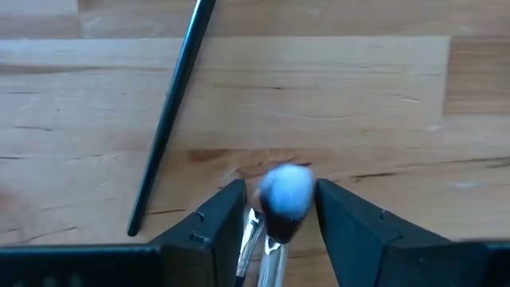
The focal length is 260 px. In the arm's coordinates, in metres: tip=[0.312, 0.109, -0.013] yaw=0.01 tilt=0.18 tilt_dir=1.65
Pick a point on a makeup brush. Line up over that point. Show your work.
Makeup brush: pixel (285, 187)
Going straight down, the gripper lands at: (284, 188)
Offset right in the picture ≈ 0.000 m
Offset up in the picture ≈ 0.003 m
Picture right, in the arm's axes = (cos(yaw), sin(yaw)) = (cos(0.01), sin(0.01)) = (1.000, 0.010)
Picture up, in the arm's axes = (-sin(yaw), cos(yaw)) = (-0.010, 1.000)
Move = offset right × picture right + offset up × picture up = 0.000 × (1.000, 0.010) + 0.003 × (-0.010, 1.000) = (0.000, 0.003) m
New position = tip + move = (0.312, 0.109) + (0.000, 0.003) = (0.312, 0.112) m
Length of the move = √(0.000² + 0.003²) = 0.003 m
Lined up to begin with (within 0.02 m)? 0.003 < 0.02, so yes
